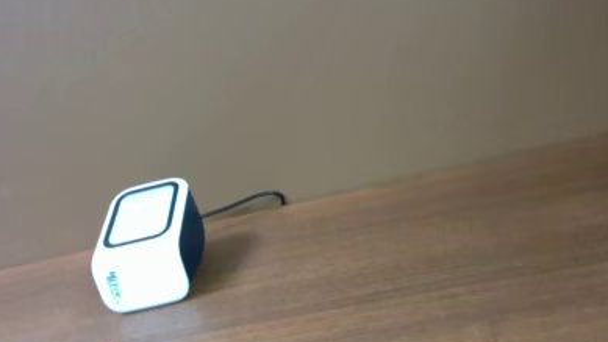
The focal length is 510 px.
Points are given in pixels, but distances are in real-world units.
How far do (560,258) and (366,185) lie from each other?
0.280m

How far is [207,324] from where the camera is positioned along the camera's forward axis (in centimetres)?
46.0

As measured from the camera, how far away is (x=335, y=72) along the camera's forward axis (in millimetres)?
581

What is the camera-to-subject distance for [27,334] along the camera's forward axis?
541mm

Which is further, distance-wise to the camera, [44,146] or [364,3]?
[44,146]

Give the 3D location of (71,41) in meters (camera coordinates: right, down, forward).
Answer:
(-0.251, -0.141, 0.594)

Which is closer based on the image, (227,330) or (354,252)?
(227,330)

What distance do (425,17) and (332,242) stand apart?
264mm

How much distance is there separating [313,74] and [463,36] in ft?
0.567

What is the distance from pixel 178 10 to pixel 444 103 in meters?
0.311

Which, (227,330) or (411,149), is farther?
(411,149)

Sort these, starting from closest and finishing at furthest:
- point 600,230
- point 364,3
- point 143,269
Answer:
point 600,230 → point 143,269 → point 364,3

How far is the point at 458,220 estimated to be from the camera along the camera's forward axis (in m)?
0.494

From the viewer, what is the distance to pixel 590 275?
0.364 metres

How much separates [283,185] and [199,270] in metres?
0.152

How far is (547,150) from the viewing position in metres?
0.583

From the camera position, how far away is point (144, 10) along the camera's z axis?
1.881ft

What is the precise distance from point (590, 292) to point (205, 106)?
44.8cm

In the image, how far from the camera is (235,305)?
0.475 m

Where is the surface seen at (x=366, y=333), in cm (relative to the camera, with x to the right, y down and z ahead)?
(4.9, 12.5, 38.3)

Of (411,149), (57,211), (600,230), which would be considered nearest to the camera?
(600,230)

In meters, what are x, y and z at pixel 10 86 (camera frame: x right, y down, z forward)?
(-0.329, -0.095, 0.622)

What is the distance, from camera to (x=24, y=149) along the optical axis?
65.3 centimetres
